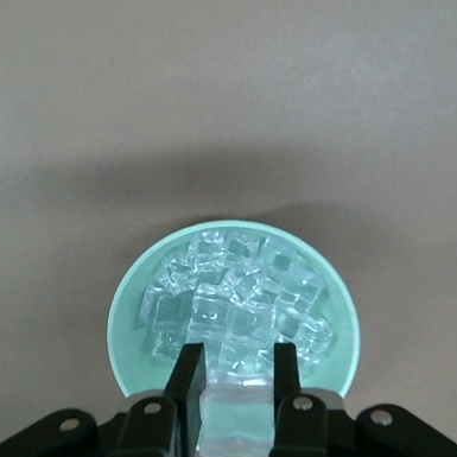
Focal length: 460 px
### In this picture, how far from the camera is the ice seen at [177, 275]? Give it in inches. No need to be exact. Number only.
10

